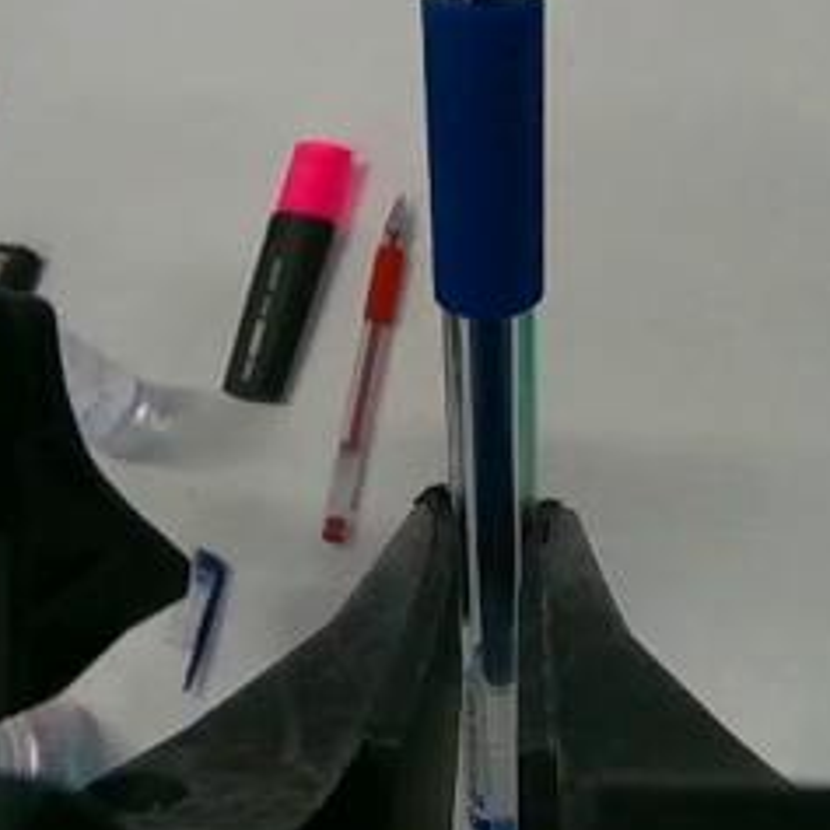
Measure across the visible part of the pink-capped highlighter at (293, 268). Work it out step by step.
Actual size ≈ 10.7 cm
Edges: (247, 402), (337, 144)
Size in the image = √((337 - 247)² + (402 - 144)²) = 273 px
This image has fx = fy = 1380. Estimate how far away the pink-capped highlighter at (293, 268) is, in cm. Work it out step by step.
Distance = focal length · actual size / size in the image = 1380 · 10.7 / 273 = 54.1 cm
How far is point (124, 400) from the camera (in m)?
0.507
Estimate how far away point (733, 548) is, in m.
0.430
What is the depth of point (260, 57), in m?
0.588
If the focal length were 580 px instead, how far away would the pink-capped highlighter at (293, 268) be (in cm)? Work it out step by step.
Distance = focal length · actual size / size in the image = 580 · 10.7 / 273 = 22.7 cm
